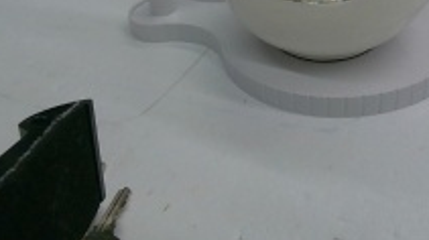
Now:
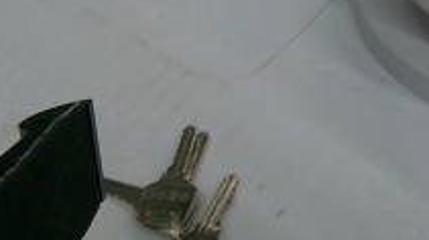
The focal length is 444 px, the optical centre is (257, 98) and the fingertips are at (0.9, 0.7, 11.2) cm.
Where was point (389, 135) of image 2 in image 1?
[252, 136]
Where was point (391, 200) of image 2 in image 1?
[255, 180]
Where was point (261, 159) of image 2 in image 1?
[149, 172]
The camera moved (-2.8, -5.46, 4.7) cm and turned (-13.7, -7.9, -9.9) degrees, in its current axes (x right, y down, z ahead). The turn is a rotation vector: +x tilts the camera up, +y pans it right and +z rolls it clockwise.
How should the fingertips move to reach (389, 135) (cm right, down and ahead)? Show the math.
Same point in image 1: (252, 136)
Lens distortion: small
With the camera's turn undone = (252, 136) rotated by (13.7, 7.9, 9.9) degrees = (316, 33)
Disparity in y = 33 - 135 = -102 px
Pixels from centre = 33 - 98 = -65 px
Depth = (focal length * move down - pixels from centre * move ahead) / disparity = (444 * (-5.46) - (-65) * 4.7) / (-102) = (-2424.24 - (-305.5)) / (-102) = -2118.74 / (-102) = 20.8 cm
Right of the camera = (x - centre x) * depth / focal length = (389 - 257) * 20.8 / 444 = 6.2 cm
Down from the camera = (y - centre y) * depth / focal length = (135 - 98) * 20.8 / 444 = 1.7 cm
From the fingertips = (right, down, depth) - fingertips = (6.2, 1.7, 20.8) - (0.9, 0.7, 11.2) = (5.3, 1.0, 9.6) cm
Between the fingers? no
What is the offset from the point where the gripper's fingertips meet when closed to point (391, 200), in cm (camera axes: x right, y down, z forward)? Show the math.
Same point in image 1: (255, 180)
Lens distortion: small
With the camera's turn undone = (255, 180) rotated by (13.7, 7.9, 9.9) degrees = (311, 77)
Disparity in y = 77 - 200 = -123 px
Pixels from centre = 77 - 98 = -21 px
Depth = (focal length * move down - pixels from centre * move ahead) / disparity = (444 * (-5.46) - (-21) * 4.7) / (-123) = (-2424.24 - (-98.7)) / (-123) = -2325.54 / (-123) = 18.9 cm
Right of the camera = (x - centre x) * depth / focal length = (391 - 257) * 18.9 / 444 = 5.7 cm
Down from the camera = (y - centre y) * depth / focal length = (200 - 98) * 18.9 / 444 = 4.3 cm
From the fingertips = (right, down, depth) - fingertips = (5.7, 4.3, 18.9) - (0.9, 0.7, 11.2) = (4.8, 3.6, 7.7) cm
Between the fingers? no
